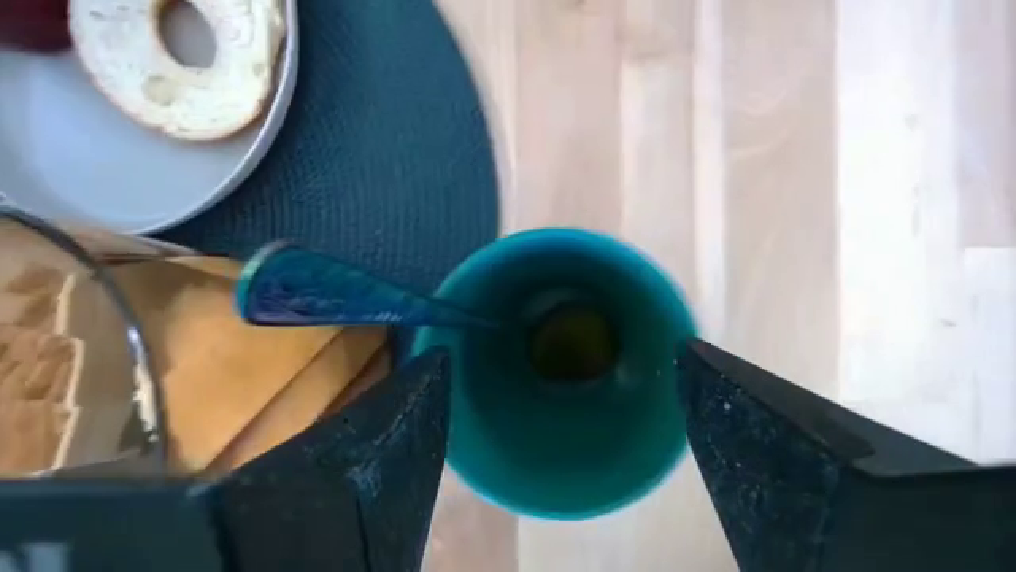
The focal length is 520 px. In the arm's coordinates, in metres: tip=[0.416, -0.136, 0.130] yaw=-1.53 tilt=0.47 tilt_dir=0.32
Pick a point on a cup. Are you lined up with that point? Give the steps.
Cup: pixel (565, 436)
Where the gripper would land: (569, 353)
Gap right in the picture ≈ -0.001 m
Gap up in the picture ≈ -0.026 m
Picture right, in the arm's axes = (cos(yaw), sin(yaw)) = (cos(-1.53), sin(-1.53)) = (0.041, -0.999)
Picture up, in the arm's axes = (-sin(yaw), cos(yaw)) = (0.999, 0.041)
Move = gap right × picture right + gap up × picture up = -0.001 × (0.041, -0.999) + (-0.026) × (0.999, 0.041) = (-0.026, 0.000) m
New position = tip + move = (0.416, -0.136) + (-0.026, 0.000) = (0.390, -0.136) m
Length of the move = √((-0.026)² + 0.000²) = 0.026 m
Lined up (within 0.02 m)? 0.026 ≥ 0.02, so no
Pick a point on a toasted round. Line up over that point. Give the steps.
Toasted round: pixel (199, 104)
Where the gripper would land: (569, 353)
Gap right in the picture ≈ -0.177 m
Gap up in the picture ≈ 0.119 m
Picture right, in the arm's axes = (cos(yaw), sin(yaw)) = (cos(-1.53), sin(-1.53)) = (0.041, -0.999)
Picture up, in the arm's axes = (-sin(yaw), cos(yaw)) = (0.999, 0.041)
Move = gap right × picture right + gap up × picture up = -0.177 × (0.041, -0.999) + 0.119 × (0.999, 0.041) = (0.112, 0.182) m
New position = tip + move = (0.416, -0.136) + (0.112, 0.182) = (0.528, 0.046) m
Length of the move = √(0.112² + 0.182²) = 0.214 m
Lined up to begin with (within 0.02 m)? 0.214 ≥ 0.02, so no
